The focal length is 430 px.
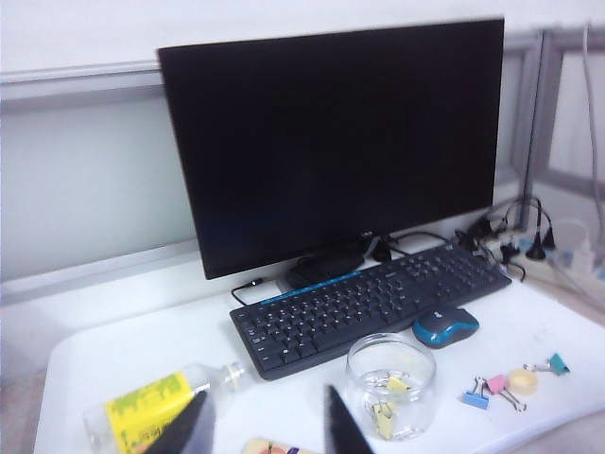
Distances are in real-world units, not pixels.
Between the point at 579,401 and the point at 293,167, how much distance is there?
46.4cm

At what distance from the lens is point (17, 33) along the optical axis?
0.537m

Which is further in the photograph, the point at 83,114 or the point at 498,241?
the point at 498,241

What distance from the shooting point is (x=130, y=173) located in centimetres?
64.9

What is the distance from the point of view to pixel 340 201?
688 millimetres

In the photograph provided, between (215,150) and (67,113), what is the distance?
0.690ft

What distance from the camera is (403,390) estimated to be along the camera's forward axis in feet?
1.648

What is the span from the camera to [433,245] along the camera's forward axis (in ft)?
2.835

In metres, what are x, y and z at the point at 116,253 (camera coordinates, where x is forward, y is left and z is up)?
(0.684, 0.308, -0.041)

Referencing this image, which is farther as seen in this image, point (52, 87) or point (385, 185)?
point (385, 185)

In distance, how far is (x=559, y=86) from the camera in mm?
885

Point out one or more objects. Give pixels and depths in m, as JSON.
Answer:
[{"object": "box", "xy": [356, 367], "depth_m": 0.524}, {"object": "yellow clips", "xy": [386, 413], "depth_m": 0.482}]

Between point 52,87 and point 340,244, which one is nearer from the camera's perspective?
point 52,87

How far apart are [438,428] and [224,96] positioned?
474 millimetres

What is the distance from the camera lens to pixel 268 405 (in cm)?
51.9

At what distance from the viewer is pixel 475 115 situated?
725 millimetres

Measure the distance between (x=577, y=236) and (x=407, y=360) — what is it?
524 mm

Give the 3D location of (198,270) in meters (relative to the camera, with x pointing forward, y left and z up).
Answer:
(0.731, 0.190, -0.071)
